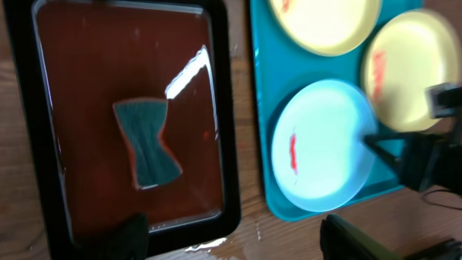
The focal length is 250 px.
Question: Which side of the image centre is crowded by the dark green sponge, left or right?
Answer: left

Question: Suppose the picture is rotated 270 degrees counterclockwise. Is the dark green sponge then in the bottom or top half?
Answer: top

